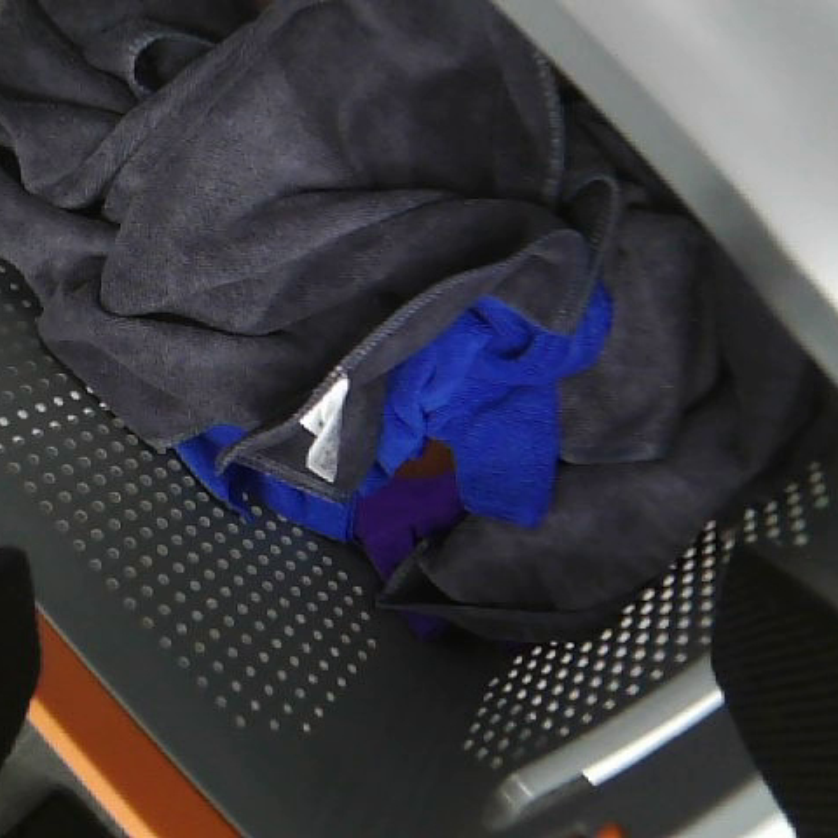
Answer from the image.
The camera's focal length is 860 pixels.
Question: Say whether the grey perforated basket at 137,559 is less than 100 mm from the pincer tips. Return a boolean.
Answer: false

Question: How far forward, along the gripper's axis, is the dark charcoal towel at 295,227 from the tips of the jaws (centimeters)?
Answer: ~21.5 cm

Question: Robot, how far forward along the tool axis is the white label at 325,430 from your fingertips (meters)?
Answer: ~0.181 m

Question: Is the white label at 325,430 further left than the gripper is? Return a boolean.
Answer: true

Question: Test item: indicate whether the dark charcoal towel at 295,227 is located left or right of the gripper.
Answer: left

